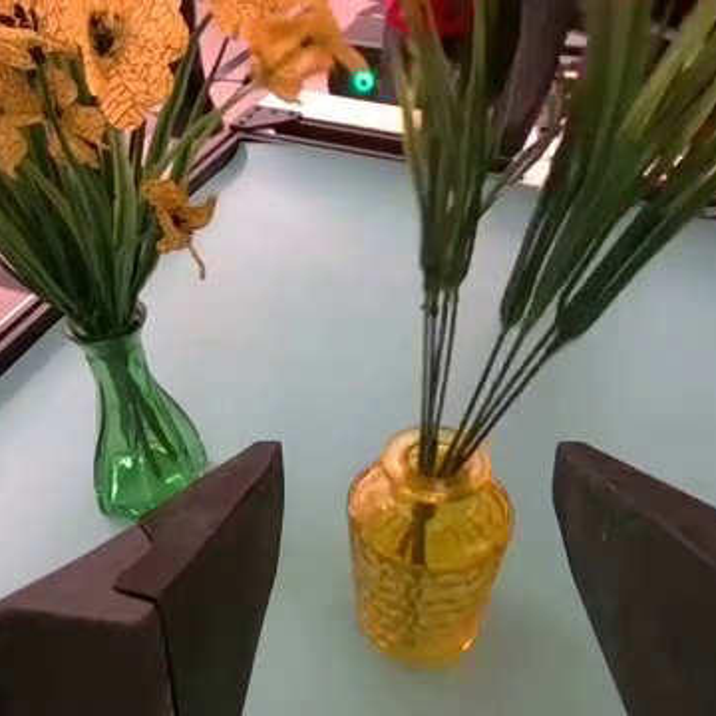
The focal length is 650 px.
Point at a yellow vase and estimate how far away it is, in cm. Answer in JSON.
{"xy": [432, 526], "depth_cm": 24.5}
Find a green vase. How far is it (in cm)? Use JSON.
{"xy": [150, 450], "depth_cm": 33.7}
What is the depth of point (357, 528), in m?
0.261
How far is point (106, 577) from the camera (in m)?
0.062
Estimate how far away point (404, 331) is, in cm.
47.8
